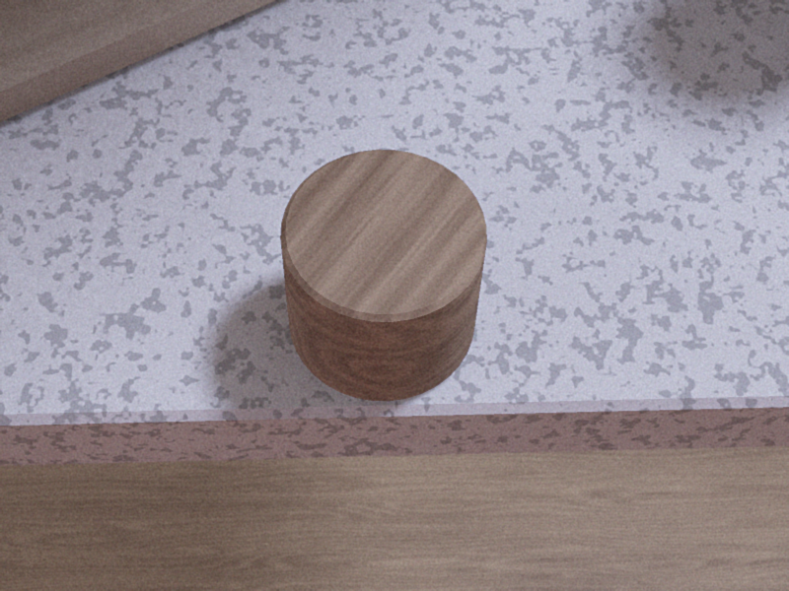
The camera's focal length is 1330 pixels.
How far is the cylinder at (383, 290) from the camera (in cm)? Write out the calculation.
Real size ~ 5.8 cm
Edge pixels: (383, 150), (383, 400)
Size in the image = 400 - 150 = 250 px
Depth = focal length * real size / size in the image = 1330 * 5.8 / 250 = 30.9 cm
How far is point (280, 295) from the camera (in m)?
0.330
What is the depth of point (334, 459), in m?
1.324
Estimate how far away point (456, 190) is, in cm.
29.8
